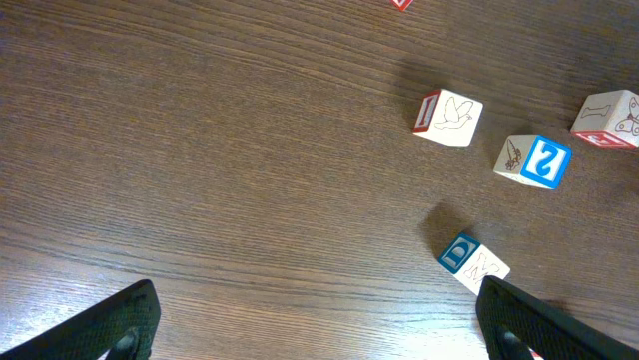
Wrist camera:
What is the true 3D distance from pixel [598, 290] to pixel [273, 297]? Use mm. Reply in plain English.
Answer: Close to 271 millimetres.
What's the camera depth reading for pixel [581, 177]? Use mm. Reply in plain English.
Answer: 257 millimetres, roughly.
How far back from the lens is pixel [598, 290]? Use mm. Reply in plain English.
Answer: It's 270 millimetres away.
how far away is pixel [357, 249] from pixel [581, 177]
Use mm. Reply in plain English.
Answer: Just about 189 millimetres.
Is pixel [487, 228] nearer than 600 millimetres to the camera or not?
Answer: yep
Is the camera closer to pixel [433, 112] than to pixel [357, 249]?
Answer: yep
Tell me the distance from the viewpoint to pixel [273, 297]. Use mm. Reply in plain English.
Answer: Its depth is about 247 millimetres.
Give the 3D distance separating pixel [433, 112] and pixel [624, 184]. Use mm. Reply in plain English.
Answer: ~186 millimetres
